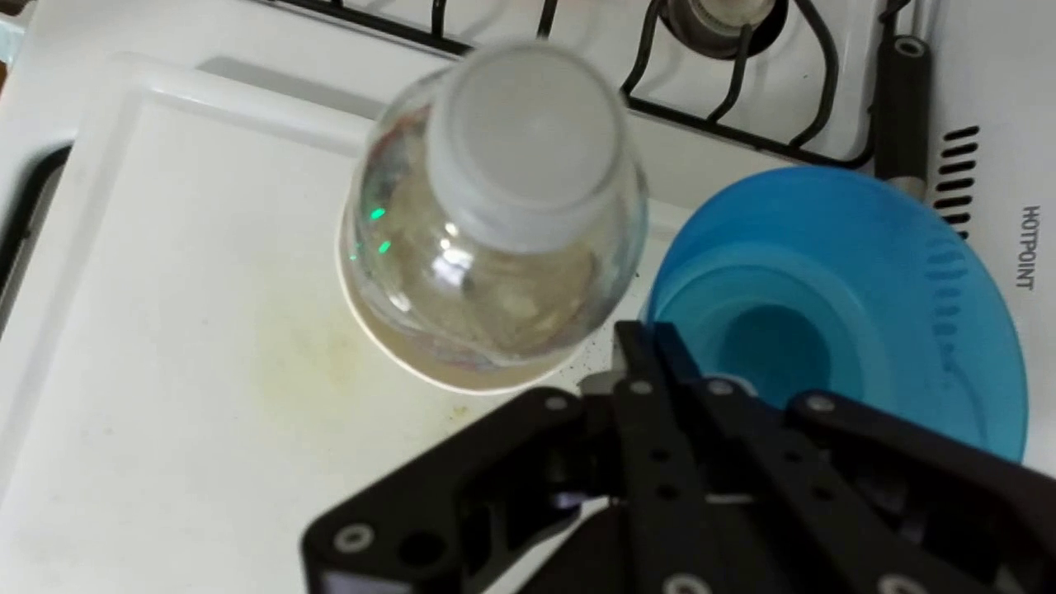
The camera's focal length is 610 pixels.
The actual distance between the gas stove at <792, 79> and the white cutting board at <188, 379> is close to 40.0 cm.
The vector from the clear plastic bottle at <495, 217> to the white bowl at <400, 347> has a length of 9.4 cm.
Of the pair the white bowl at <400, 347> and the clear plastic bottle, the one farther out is the white bowl.
